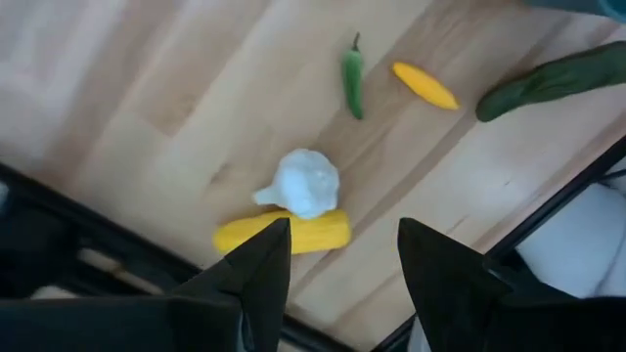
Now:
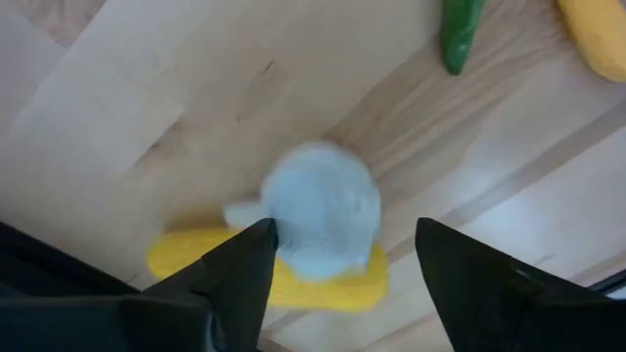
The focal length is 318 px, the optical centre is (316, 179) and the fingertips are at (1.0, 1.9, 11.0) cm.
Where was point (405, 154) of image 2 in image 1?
[351, 161]
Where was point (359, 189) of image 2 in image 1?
[323, 168]
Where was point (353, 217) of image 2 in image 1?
[322, 183]
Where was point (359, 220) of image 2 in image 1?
[326, 184]
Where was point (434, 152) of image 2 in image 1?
[364, 160]
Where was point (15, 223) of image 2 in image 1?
[141, 232]
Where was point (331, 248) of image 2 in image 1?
[312, 202]
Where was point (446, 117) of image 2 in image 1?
[363, 142]
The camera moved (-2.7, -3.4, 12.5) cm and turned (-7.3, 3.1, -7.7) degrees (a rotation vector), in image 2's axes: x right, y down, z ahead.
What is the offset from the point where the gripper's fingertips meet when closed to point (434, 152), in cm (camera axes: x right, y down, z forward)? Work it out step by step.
Same point in image 1: (364, 160)
Lens distortion: small
Without the rotation = (364, 160) rotated by (7.3, -3.1, 7.7) degrees = (352, 125)
Disparity in x = 352 - 434 = -82 px
Pixels from centre = 352 - 316 = 36 px
Depth = (focal length · move right - pixels from centre · move ahead) / disparity = (318 · (-2.7) - 36 · 12.5) / (-82) = (-858.6 - 450) / (-82) = -1308.6 / (-82) = 16.0 cm
Right of the camera = (x - centre x) · depth / focal length = (434 - 316) · 16.0 / 318 = 5.9 cm
Down from the camera = (y - centre y) · depth / focal length = (152 - 179) · 16.0 / 318 = -1.4 cm
Offset = (right, down, depth) - fingertips = (5.9, -1.4, 16.0) - (1.0, 1.9, 11.0) = (4.9, -3.3, 5.0) cm
Between the fingers? no
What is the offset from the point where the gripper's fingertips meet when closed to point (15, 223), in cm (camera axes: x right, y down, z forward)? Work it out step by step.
Same point in image 1: (141, 232)
Lens distortion: small
Without the rotation = (141, 232) rotated by (7.3, -3.1, 7.7) degrees = (117, 167)
Disparity in x = 117 - 15 = 102 px
Pixels from centre = 117 - 316 = -199 px
Depth = (focal length · move right - pixels from centre · move ahead) / disparity = (318 · (-2.7) - (-199) · 12.5) / 102 = (-858.6 - (-2487.5)) / 102 = 1628.9 / 102 = 16.0 cm
Right of the camera ≈ -15.4 cm
Down from the camera ≈ 2.2 cm
Offset = (right, down, depth) - fingertips = (-15.4, 2.2, 16.0) - (1.0, 1.9, 11.0) = (-16.4, 0.3, 5.0) cm
Between the fingers? no
